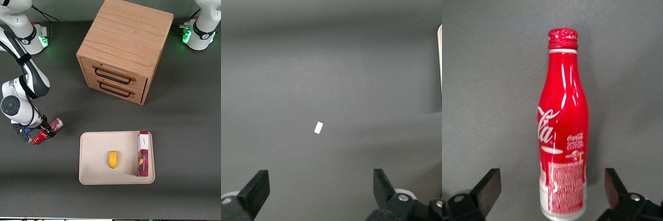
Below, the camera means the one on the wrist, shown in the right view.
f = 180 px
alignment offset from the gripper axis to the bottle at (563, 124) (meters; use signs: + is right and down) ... (+0.01, -0.04)
